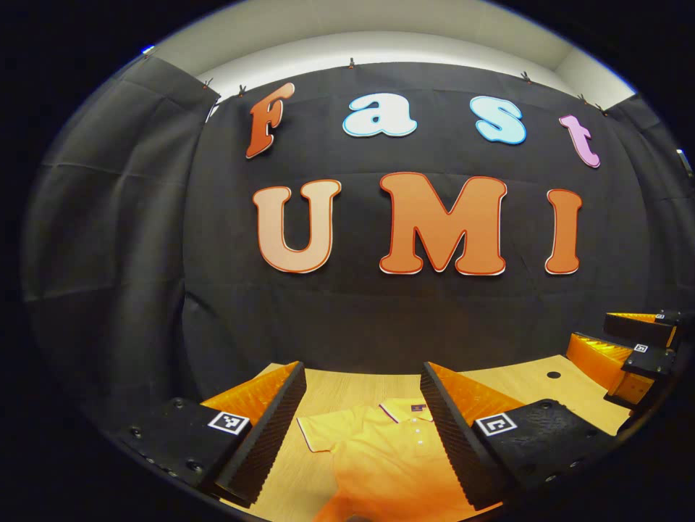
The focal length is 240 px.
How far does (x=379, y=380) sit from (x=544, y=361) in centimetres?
63.2

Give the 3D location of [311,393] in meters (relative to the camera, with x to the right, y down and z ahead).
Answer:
(-0.114, 0.444, 0.580)

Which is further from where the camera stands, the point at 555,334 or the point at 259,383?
the point at 555,334

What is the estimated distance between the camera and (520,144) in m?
0.509

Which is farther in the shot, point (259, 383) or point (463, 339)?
point (463, 339)

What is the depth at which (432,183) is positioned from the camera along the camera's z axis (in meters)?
0.596

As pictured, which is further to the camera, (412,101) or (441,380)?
(412,101)

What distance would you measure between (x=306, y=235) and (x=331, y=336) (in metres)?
0.372

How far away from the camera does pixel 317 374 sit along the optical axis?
2.306 feet

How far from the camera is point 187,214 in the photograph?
0.716 m

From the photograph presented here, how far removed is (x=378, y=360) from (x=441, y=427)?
0.661 meters

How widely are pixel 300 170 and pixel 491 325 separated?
2.716ft

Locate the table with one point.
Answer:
[350, 383]

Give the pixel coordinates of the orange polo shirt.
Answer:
(378,449)

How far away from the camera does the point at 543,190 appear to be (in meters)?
0.507

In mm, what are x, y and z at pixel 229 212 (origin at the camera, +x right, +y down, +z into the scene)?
(-439, -205, 761)

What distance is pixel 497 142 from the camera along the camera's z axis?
0.536m

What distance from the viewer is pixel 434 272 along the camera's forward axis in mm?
622

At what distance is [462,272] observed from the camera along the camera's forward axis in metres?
0.598
